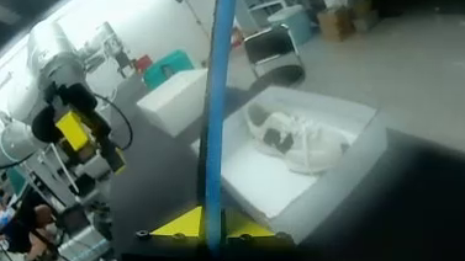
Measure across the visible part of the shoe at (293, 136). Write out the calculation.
Real size ≈ 10.1 cm
Edges: (285, 162), (300, 117)
Apparent size = sqrt((300 - 285)^2 + (162 - 117)^2) = 47 px
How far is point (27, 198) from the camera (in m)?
1.774
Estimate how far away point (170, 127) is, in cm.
104.2
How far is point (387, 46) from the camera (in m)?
2.170
